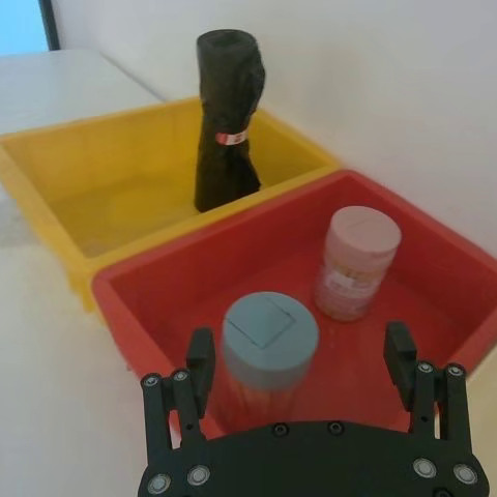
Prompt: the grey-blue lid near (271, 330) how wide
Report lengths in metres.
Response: I'd put it at 0.047m.

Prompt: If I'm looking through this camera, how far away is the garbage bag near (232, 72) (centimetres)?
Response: I'd estimate 29.0cm.

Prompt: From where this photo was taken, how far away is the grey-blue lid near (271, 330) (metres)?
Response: 0.206m from the camera.

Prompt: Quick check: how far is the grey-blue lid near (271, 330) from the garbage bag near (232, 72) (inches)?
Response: Around 7.5in, point to point.

